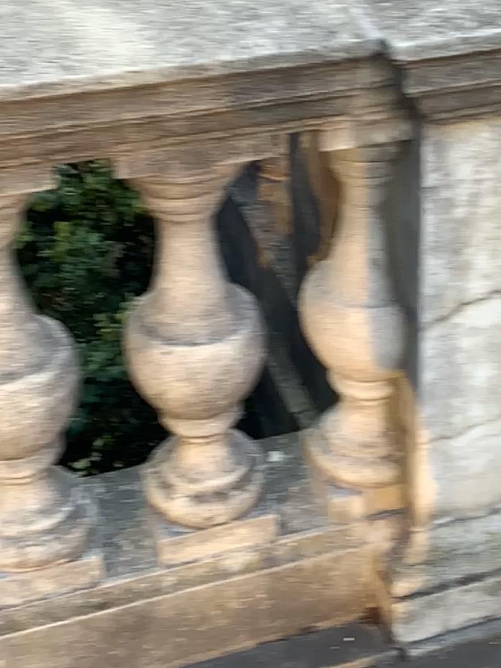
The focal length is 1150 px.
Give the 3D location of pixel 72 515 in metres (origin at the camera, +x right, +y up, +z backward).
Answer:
(-0.27, -0.28, -1.81)

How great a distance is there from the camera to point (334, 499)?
6.06ft

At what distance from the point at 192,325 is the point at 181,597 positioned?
1.55 ft

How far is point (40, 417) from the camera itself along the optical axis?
1632 millimetres

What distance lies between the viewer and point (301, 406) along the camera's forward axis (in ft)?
6.42

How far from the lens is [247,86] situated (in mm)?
1294

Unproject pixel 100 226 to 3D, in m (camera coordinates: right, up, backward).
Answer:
(-0.35, 0.25, -2.67)

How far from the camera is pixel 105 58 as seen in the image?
4.04ft

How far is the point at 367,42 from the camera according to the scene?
127 cm

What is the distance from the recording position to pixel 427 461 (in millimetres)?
1770

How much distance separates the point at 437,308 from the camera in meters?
1.60

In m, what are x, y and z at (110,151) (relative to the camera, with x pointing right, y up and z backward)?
(-0.17, 0.22, -1.38)

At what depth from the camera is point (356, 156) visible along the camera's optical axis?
1579mm
